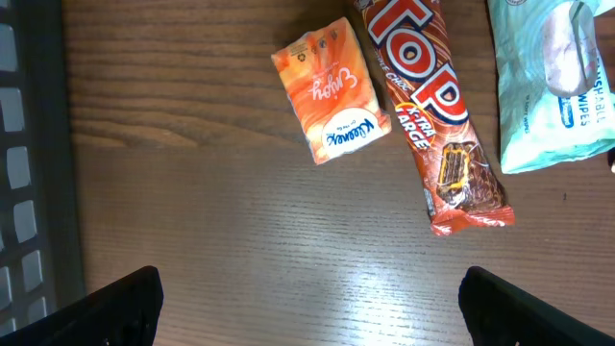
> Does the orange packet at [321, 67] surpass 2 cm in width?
Yes
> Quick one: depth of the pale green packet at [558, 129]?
Maybe 16.5 cm.
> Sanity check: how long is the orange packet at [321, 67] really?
It measures roughly 7.5 cm.
